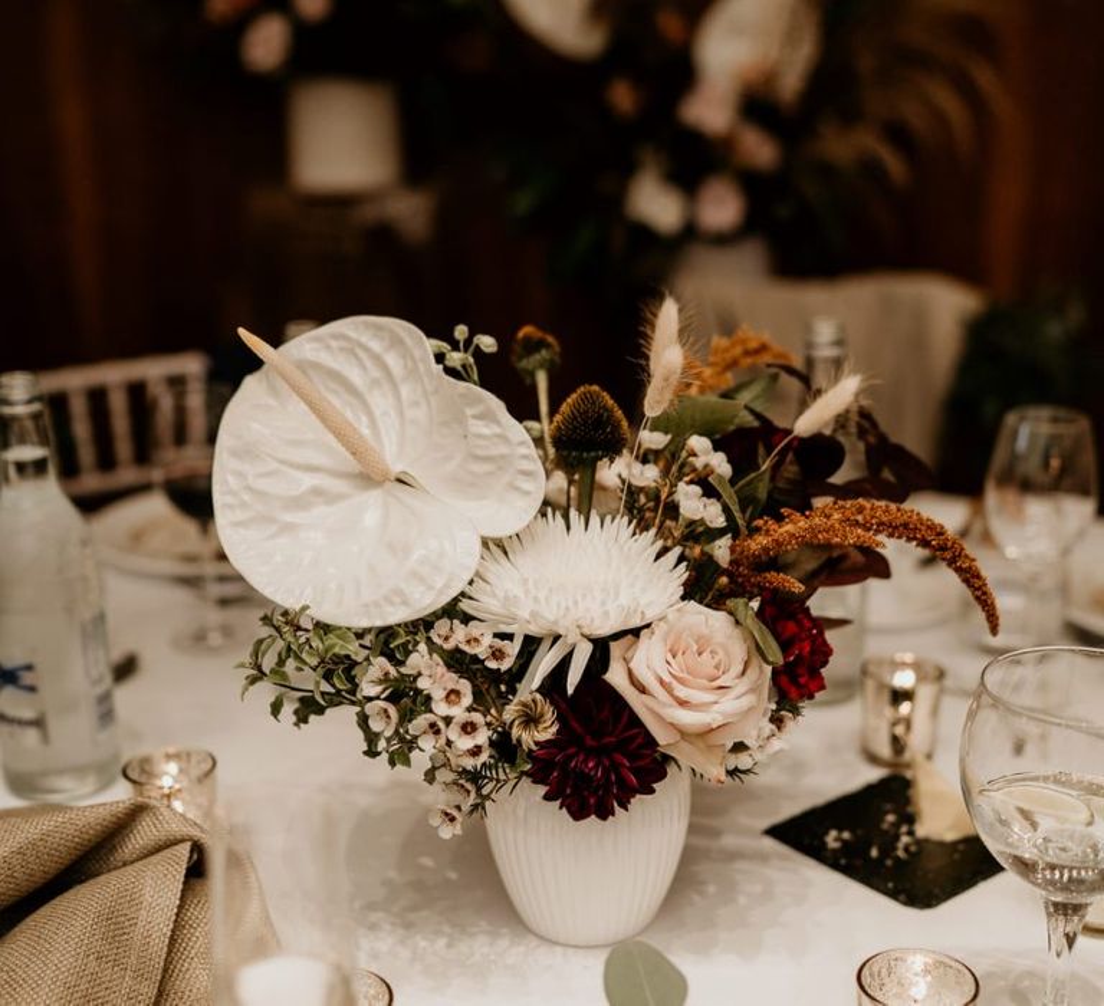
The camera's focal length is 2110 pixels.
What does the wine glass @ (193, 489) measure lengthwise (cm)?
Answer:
Roughly 19.9 centimeters at its longest.
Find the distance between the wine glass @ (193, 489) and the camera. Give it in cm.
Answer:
That's 152.1 centimeters.
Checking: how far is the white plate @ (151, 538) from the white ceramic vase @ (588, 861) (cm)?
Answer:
It's about 75.2 centimeters.
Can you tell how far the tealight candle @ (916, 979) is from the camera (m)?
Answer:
Depth: 1.049 meters.
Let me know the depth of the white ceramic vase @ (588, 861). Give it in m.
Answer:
Looks like 1.096 meters.
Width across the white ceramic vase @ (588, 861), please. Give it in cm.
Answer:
Probably around 9.6 centimeters.
